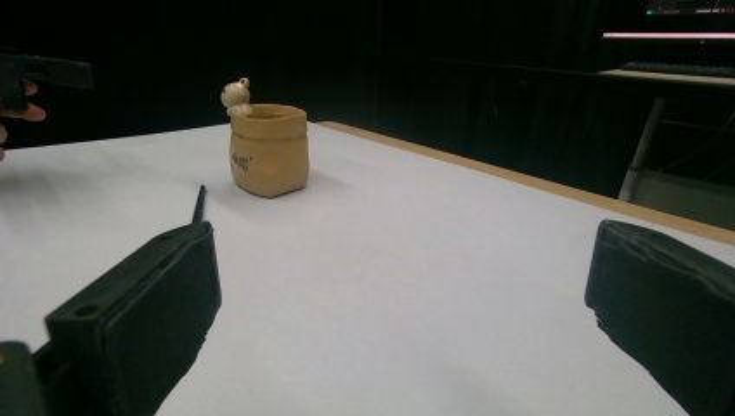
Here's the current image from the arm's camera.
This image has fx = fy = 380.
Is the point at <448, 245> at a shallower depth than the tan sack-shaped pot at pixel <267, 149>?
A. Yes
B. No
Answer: A. Yes
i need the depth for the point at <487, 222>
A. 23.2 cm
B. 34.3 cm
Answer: B. 34.3 cm
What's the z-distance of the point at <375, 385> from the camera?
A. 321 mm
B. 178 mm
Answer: B. 178 mm
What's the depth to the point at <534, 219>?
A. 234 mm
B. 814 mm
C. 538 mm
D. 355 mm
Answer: D. 355 mm
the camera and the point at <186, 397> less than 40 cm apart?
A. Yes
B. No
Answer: A. Yes
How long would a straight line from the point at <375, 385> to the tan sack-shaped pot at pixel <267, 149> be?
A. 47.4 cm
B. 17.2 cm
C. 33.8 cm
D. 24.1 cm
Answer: D. 24.1 cm
